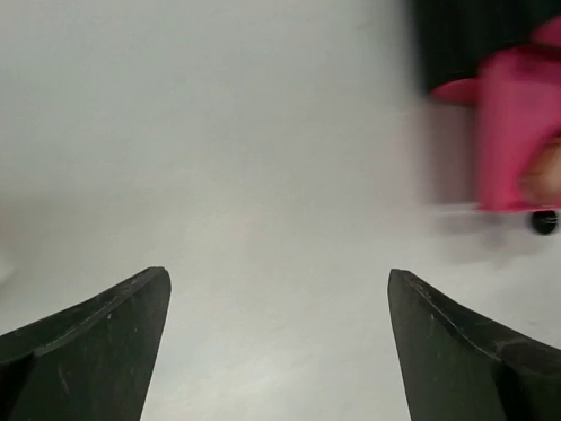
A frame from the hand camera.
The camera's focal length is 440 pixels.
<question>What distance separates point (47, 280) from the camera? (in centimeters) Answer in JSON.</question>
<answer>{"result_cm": 28}</answer>
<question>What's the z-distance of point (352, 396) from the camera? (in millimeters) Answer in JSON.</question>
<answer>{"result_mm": 367}</answer>
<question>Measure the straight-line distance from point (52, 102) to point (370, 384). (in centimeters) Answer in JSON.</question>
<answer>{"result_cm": 33}</answer>
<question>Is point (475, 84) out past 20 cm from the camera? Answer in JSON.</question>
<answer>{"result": true}</answer>
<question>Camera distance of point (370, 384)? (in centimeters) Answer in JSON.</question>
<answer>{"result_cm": 38}</answer>
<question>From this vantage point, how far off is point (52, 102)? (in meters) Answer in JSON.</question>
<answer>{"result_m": 0.30}</answer>
